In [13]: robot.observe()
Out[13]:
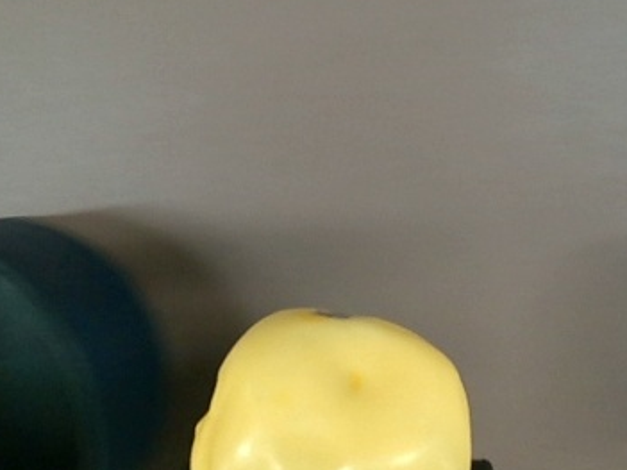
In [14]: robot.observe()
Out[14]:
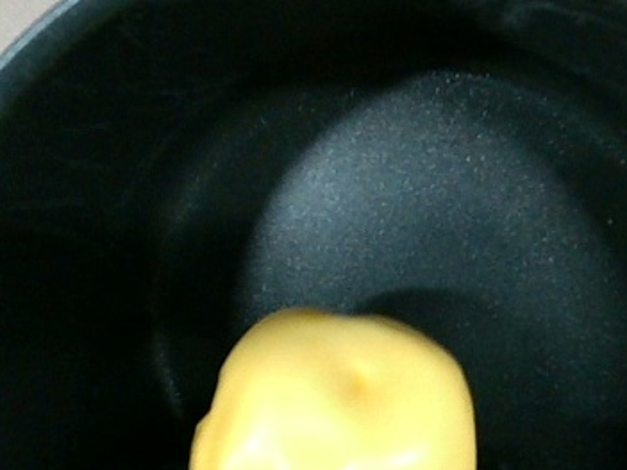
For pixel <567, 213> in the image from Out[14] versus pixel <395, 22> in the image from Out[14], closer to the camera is pixel <395, 22> in the image from Out[14].
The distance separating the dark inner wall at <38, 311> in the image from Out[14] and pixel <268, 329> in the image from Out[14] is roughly 5 cm.
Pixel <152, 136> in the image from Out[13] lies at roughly 34 cm from the camera.
